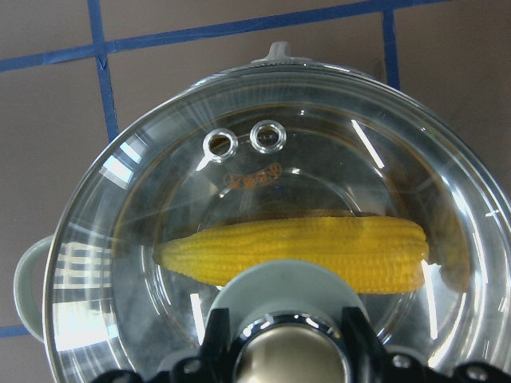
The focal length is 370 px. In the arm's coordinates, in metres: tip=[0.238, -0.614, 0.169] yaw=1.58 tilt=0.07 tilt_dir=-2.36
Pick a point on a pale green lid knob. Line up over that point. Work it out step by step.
Pale green lid knob: at (279, 291)
Spot straight below the gripper: (285, 327)
Error right in the image ≈ -0.003 m
Error up in the image ≈ 0.020 m
Image right, in the arm's axes = (cos(yaw), sin(yaw)) = (cos(1.58), sin(1.58)) = (-0.009, 1.000)
Image up, in the arm's axes = (-sin(yaw), cos(yaw)) = (-1.000, -0.009)
Move = error right × image right + error up × image up = -0.003 × (-0.009, 1.000) + 0.020 × (-1.000, -0.009) = (-0.020, -0.003) m
Target = tip + move = (0.238, -0.614) + (-0.020, -0.003) = (0.218, -0.617) m
Length of the move = √((-0.020)² + (-0.003)²) = 0.02022 m
Lined up before the move (within 0.02 m)? 0.02022 ≥ 0.02, so no
